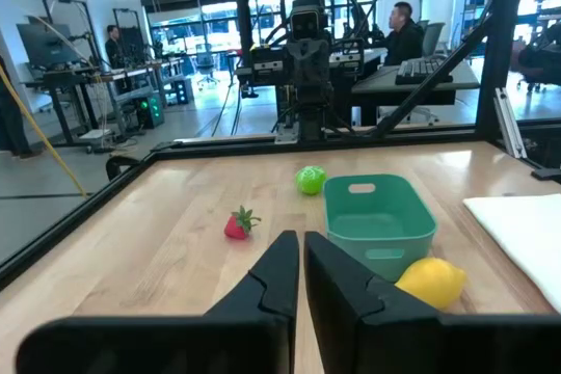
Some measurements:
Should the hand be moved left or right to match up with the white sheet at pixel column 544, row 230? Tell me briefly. My answer: right.
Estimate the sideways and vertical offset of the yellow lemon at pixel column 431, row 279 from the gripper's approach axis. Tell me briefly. You'd move 12.2 cm to the right and 10.9 cm down.
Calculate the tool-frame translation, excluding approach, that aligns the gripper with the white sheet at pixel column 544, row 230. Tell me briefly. It's 29.2 cm to the right and 11.2 cm down.
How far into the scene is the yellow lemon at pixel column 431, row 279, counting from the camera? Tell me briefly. About 27.8 cm from the camera.
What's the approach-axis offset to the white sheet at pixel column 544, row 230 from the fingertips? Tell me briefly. Roughly 23.7 cm ahead of the tips.
